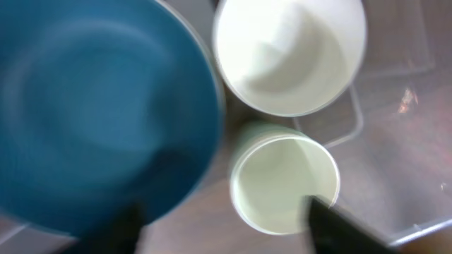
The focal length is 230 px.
the blue bowl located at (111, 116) left/right from fingers	11.4 cm to the left
the cup located at (284, 171) offset from fingertips along pointing direction	12.6 cm
the cup located at (284, 171) offset left or right of the jaws	6.2 cm to the right
